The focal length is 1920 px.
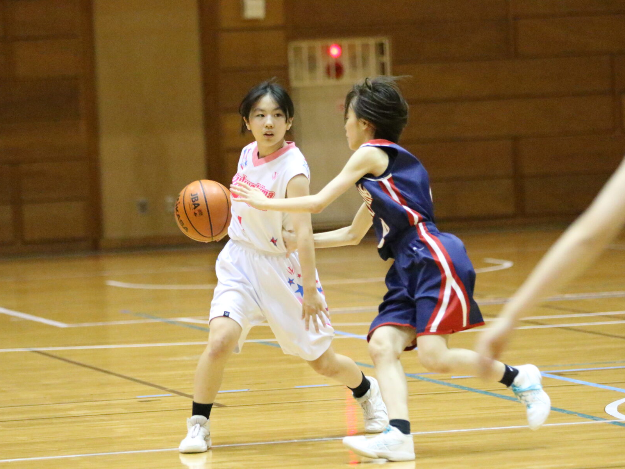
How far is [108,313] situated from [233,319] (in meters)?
6.97

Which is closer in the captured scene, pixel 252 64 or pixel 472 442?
pixel 472 442

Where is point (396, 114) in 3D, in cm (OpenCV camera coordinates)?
(27, -39, 626)

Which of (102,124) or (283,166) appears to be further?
(102,124)

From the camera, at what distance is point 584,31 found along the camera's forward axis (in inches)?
939

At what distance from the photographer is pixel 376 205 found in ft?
20.1

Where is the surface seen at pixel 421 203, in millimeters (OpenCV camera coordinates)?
(349, -101, 6163)

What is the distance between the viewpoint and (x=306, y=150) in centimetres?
2297

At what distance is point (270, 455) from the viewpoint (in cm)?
616

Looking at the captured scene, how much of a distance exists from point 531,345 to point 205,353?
3663 millimetres

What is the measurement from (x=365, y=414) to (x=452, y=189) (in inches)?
673

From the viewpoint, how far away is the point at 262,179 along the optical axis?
667 cm

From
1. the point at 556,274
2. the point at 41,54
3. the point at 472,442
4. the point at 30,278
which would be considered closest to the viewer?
the point at 556,274

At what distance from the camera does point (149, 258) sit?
20.8 metres

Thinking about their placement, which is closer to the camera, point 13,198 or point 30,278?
point 30,278

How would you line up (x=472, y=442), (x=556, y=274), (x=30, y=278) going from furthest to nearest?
(x=30, y=278)
(x=472, y=442)
(x=556, y=274)

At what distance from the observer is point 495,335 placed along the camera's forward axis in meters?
2.73

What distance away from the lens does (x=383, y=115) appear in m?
6.25

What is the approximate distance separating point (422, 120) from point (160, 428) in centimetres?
1674

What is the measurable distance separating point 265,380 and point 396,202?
2.69m

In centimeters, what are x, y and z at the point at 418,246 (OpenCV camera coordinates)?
(33, 4, 601)

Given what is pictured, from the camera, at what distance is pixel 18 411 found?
300 inches

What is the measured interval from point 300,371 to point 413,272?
10.3 ft
